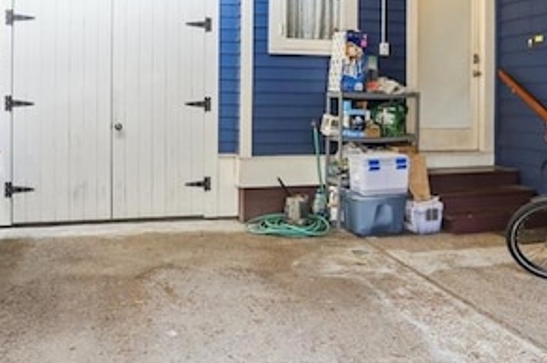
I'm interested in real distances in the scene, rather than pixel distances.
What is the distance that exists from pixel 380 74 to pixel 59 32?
3039mm

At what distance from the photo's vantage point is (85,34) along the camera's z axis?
16.9 ft

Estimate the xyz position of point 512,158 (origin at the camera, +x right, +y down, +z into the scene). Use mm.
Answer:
(2457, -247, 5906)

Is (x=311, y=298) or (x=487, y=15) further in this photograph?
(x=487, y=15)

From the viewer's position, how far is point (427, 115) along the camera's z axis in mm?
6089

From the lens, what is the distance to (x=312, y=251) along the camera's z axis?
15.2 ft

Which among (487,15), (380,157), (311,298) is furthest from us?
(487,15)

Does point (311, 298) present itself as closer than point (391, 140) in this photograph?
Yes

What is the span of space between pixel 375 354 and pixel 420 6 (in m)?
4.22

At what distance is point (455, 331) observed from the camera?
10.0 ft

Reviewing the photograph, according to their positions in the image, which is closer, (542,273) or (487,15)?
(542,273)

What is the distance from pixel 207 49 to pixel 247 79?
0.48 m

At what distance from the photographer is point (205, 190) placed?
5632 mm

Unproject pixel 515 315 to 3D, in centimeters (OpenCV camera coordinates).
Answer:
(134, 72, 328)

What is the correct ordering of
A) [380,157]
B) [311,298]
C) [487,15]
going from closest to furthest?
1. [311,298]
2. [380,157]
3. [487,15]

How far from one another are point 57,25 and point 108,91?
72 cm

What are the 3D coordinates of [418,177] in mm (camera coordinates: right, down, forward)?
(1301, -50, 5199)

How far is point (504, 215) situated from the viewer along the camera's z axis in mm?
5285

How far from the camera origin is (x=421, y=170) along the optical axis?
521cm

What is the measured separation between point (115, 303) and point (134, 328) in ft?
1.28

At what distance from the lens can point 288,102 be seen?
18.2 feet

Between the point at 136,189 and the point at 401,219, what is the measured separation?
95.5 inches

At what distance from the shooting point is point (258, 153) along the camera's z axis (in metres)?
5.52
